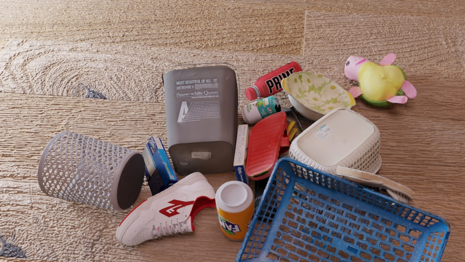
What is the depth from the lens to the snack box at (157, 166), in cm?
105.7
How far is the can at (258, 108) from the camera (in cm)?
117.9
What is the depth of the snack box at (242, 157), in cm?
106.7
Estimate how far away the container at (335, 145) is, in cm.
104.3
